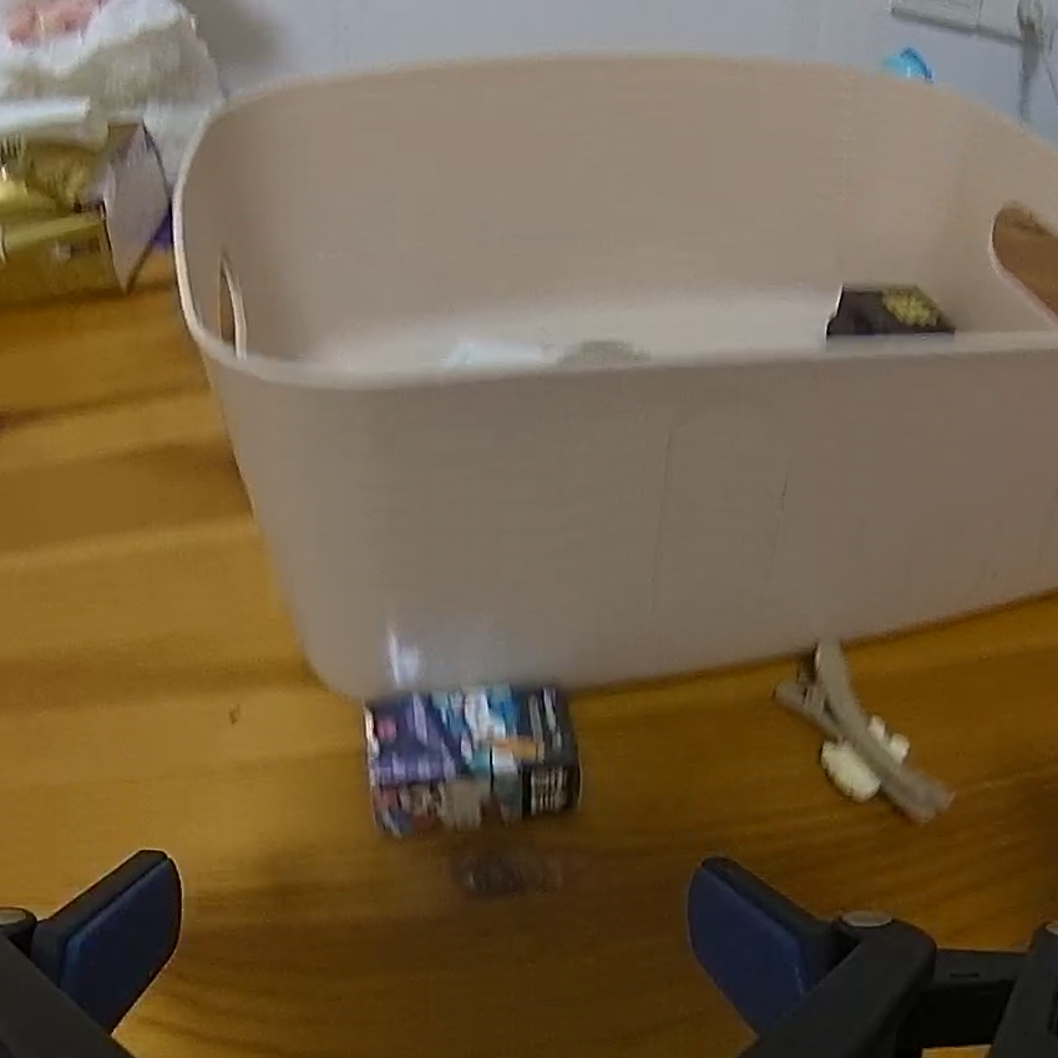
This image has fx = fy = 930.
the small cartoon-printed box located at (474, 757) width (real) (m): 0.034
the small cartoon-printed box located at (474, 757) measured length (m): 0.049
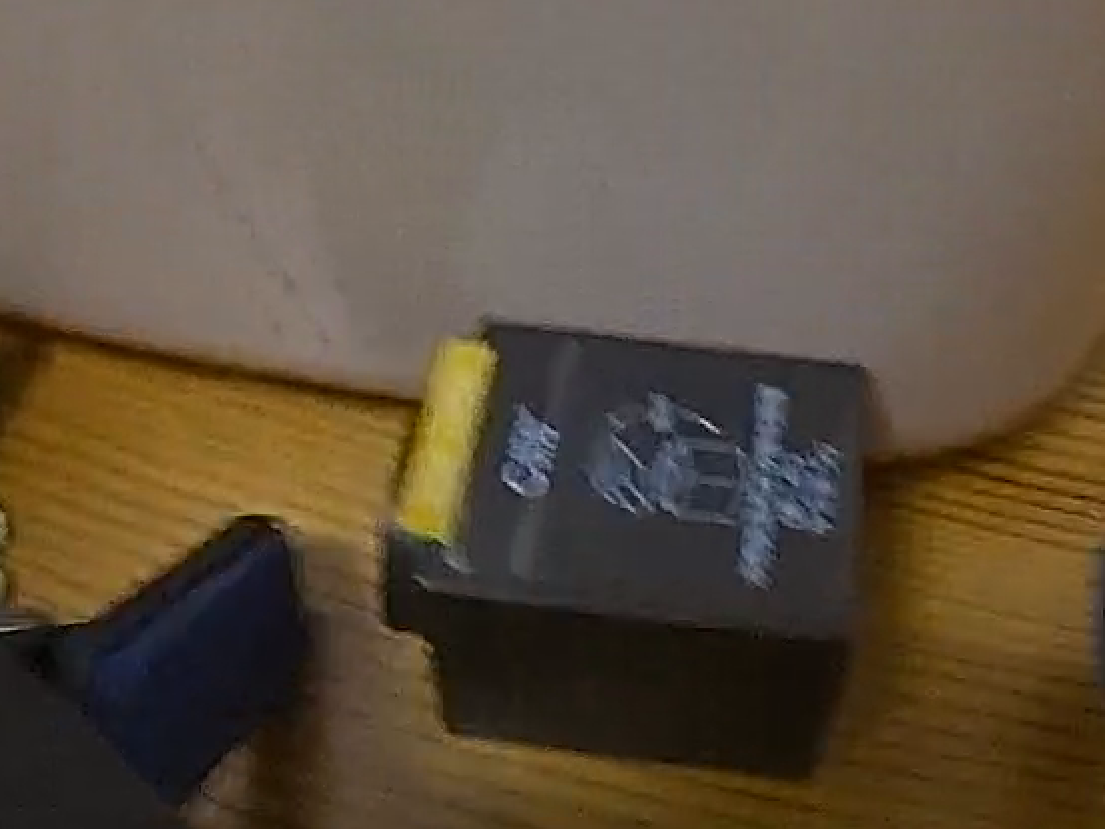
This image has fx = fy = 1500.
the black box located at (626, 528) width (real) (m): 0.042
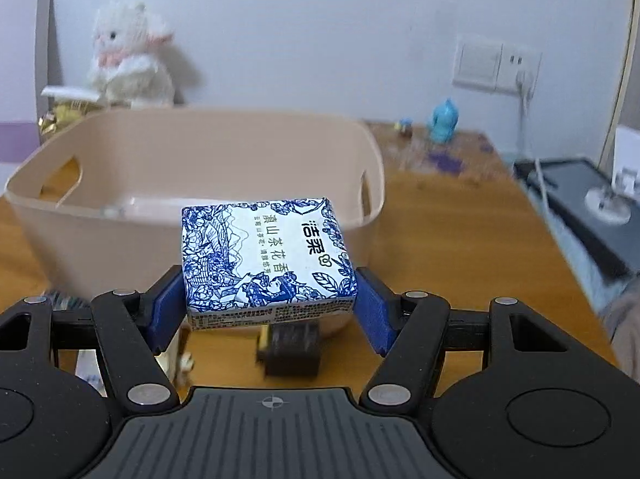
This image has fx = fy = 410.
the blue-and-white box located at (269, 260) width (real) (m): 0.056
